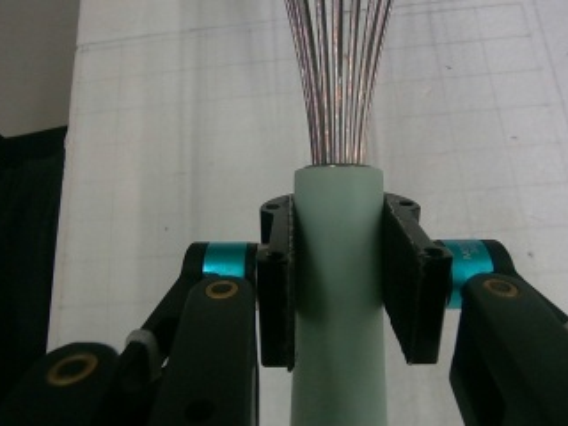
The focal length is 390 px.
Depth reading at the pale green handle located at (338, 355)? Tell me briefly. 7.8 cm.
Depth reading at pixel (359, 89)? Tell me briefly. 9.0 cm.
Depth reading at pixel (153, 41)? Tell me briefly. 21.1 cm.
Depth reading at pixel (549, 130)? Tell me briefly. 17.5 cm.
